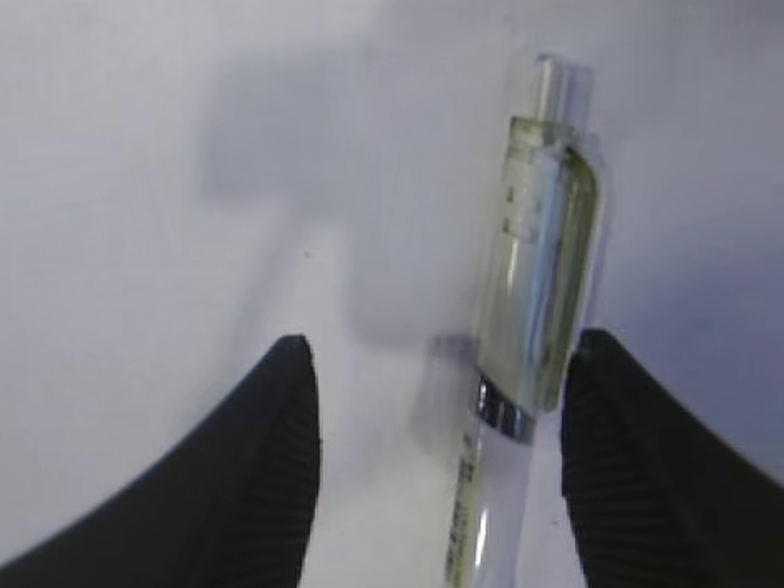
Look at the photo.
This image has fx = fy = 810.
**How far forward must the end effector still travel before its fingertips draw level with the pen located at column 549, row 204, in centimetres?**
1.7 cm

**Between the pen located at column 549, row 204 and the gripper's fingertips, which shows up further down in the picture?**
the gripper's fingertips

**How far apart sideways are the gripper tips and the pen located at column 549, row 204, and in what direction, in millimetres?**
18 mm to the right

